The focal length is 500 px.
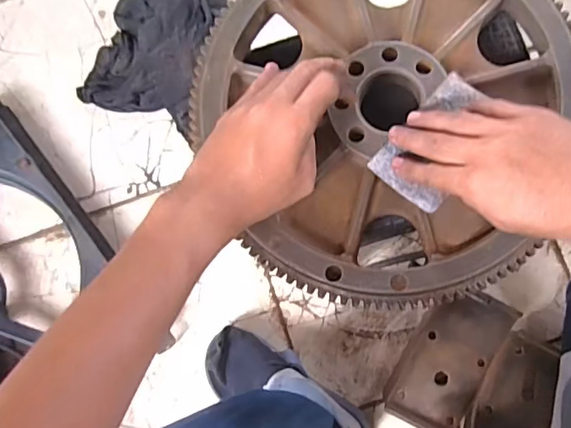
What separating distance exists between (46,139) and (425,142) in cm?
69.9

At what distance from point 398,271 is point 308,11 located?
23.0 centimetres

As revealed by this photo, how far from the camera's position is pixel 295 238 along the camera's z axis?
0.39 m

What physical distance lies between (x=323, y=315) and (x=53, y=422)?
487 millimetres

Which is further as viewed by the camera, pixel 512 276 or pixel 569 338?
pixel 512 276

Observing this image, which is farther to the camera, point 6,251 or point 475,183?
point 6,251

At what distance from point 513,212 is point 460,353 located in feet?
1.35

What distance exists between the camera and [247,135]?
337mm

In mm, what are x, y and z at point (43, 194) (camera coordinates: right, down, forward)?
(-355, -26, 823)

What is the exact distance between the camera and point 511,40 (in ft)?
1.40

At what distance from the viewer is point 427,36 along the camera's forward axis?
15.86 inches

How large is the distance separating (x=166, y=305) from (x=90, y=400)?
0.204 feet

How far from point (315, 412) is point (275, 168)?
1.030 ft

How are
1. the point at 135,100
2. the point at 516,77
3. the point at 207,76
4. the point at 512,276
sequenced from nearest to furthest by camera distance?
the point at 516,77
the point at 207,76
the point at 512,276
the point at 135,100

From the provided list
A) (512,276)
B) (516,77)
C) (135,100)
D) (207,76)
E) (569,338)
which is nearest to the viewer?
(516,77)

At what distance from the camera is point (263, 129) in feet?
1.10

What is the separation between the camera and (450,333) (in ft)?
2.10

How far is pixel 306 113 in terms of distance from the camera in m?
0.33

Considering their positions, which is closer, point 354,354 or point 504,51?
point 504,51

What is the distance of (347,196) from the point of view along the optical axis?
0.40 metres

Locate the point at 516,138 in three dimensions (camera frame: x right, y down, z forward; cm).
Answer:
(14.3, -4.7, 29.3)

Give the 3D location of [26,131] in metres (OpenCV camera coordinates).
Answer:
(-0.393, -0.124, 0.862)

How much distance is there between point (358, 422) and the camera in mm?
641
